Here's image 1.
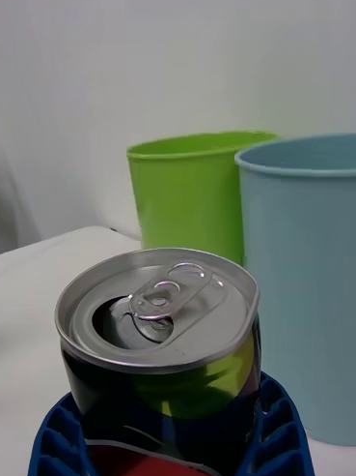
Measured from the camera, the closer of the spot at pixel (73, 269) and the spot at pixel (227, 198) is the spot at pixel (227, 198).
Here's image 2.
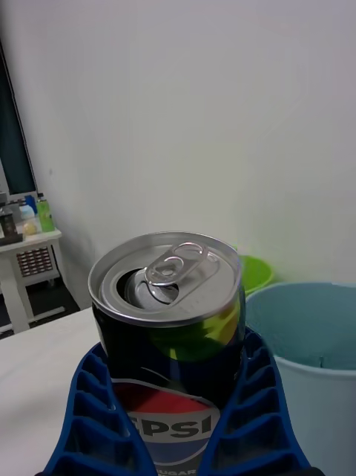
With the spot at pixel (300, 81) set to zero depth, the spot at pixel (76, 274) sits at 146.8 cm.
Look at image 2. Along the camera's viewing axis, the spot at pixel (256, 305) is 34.7 cm out.
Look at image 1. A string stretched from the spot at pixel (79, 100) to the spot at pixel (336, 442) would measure 73.5 cm.
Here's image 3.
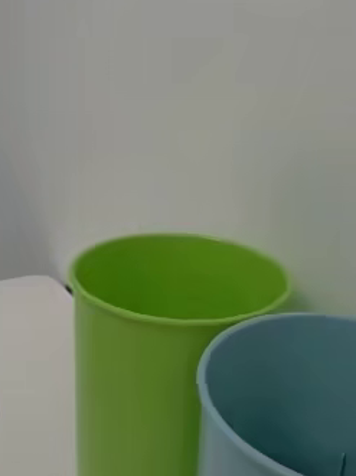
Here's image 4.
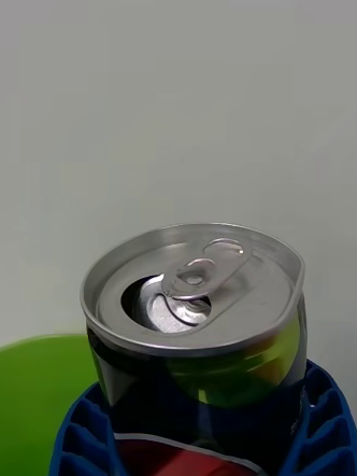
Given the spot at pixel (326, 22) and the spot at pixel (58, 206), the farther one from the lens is the spot at pixel (58, 206).
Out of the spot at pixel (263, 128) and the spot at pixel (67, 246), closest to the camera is the spot at pixel (263, 128).
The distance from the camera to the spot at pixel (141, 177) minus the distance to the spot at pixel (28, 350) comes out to -7.6 cm.
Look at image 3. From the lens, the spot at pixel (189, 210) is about 57.1 cm away.
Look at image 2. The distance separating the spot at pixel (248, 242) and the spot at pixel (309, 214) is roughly 13.2 cm.
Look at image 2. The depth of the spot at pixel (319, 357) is 36.8 cm.
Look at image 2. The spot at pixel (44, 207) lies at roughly 161.7 cm from the camera.
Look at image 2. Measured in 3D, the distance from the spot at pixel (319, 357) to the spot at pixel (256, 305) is 11.4 cm.
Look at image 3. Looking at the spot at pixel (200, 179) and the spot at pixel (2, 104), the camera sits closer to the spot at pixel (200, 179).
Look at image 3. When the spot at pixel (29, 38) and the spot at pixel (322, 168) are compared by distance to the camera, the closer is the spot at pixel (322, 168).
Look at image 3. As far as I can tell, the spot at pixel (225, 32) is 48.8 cm from the camera.
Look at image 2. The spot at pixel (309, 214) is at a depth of 38.6 cm.
